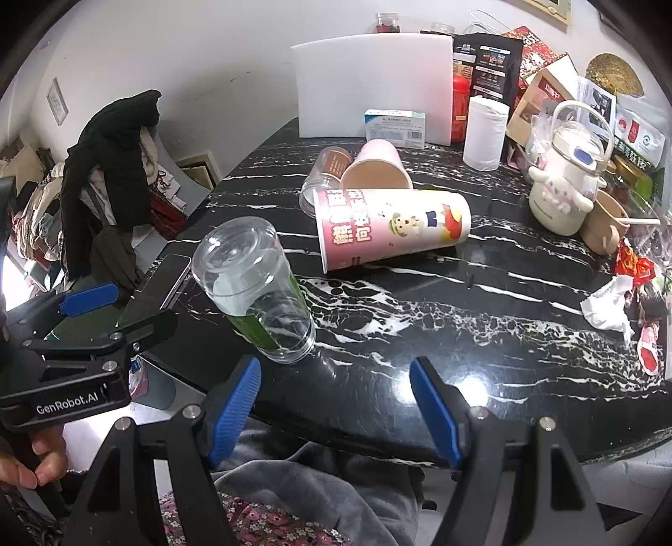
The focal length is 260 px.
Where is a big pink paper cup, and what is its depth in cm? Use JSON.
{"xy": [362, 226], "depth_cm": 22.9}
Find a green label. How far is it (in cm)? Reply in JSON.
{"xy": [246, 325], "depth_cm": 16.6}
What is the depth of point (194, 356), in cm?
25.1
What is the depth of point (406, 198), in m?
0.238
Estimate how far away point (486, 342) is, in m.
0.213
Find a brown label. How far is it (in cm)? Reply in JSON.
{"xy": [337, 161], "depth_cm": 33.4}
